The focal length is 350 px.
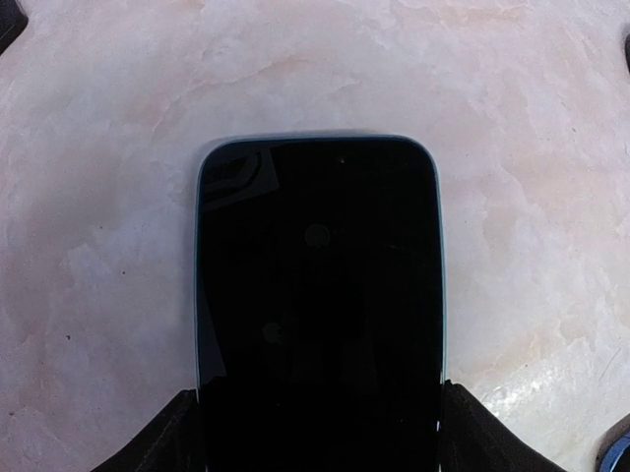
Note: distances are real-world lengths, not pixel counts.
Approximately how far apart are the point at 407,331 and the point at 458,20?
0.427 ft

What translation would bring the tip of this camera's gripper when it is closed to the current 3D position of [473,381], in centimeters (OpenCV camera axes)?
(5.2, -0.2, 0.7)

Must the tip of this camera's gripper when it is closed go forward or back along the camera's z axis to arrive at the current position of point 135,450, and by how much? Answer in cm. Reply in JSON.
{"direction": "back", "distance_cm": 3.5}

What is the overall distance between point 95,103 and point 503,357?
0.591 feet

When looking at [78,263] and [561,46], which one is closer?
[78,263]

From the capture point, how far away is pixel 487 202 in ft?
0.363

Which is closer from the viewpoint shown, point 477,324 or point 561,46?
point 477,324

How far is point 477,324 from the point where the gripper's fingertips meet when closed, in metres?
0.057

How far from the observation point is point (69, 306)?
0.333 feet

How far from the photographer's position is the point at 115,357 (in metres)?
0.100

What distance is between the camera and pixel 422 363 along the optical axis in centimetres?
9.0

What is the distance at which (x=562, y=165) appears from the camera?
11.4cm

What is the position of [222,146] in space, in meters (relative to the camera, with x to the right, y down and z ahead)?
(-0.028, -0.027, 0.100)

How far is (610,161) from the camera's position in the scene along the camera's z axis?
4.54 inches

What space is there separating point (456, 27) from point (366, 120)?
6.6 centimetres

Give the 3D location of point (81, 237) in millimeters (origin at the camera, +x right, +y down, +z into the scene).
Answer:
(-84, 0, 105)

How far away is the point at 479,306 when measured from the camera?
0.105 metres

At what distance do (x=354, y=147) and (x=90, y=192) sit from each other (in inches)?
3.73

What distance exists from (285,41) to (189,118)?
47 mm

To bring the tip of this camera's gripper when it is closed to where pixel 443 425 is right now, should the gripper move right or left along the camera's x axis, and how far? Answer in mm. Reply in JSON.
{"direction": "right", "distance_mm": 36}

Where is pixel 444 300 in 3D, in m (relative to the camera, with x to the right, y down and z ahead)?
(0.040, 0.020, 0.103)

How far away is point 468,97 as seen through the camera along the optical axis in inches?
4.59

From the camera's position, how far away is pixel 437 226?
0.095 meters

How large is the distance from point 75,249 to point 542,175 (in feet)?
0.579
